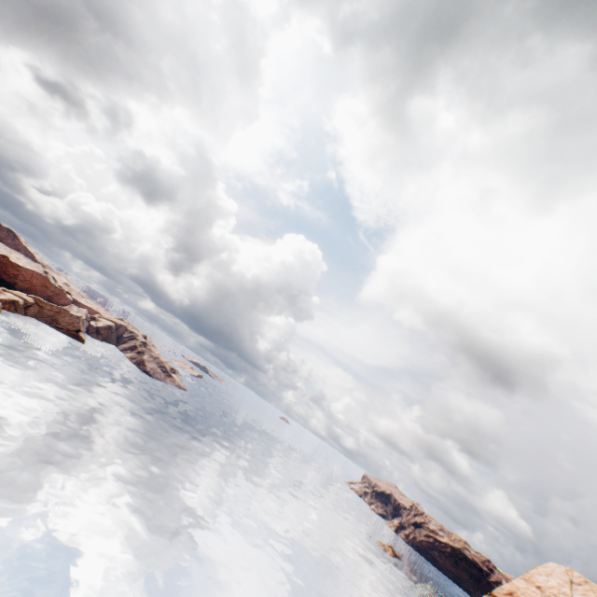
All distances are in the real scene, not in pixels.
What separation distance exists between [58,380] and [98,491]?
119 ft

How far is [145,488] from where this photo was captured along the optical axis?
4744 centimetres

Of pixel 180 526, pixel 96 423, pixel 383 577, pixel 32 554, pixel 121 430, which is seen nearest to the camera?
pixel 32 554

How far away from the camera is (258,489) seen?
261 feet

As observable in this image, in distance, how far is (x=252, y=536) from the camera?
54.2 m

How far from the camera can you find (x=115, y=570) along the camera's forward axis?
30672 millimetres

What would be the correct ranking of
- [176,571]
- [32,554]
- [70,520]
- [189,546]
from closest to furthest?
[32,554] < [70,520] < [176,571] < [189,546]

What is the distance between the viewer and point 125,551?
33625mm

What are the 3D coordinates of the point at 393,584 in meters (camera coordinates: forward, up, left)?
(76.19, -72.97, -24.17)

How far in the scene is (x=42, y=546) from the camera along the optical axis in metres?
28.2

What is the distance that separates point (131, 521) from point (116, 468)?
11.7 m

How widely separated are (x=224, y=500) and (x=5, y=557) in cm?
4158

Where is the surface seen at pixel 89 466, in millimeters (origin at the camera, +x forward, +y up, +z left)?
(43719, -24660, 30671)

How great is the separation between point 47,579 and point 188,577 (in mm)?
16168

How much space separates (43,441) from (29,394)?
14.8 m

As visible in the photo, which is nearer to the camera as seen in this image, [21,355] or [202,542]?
[202,542]

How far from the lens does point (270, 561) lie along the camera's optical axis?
1984 inches

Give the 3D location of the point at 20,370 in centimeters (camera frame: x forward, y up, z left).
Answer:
(5816, -1408, 5407)

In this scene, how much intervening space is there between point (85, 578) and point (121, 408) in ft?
165

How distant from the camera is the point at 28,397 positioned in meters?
50.8

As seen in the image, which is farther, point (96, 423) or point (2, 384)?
point (96, 423)

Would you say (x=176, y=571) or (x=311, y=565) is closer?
(x=176, y=571)

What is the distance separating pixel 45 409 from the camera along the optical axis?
50.8m
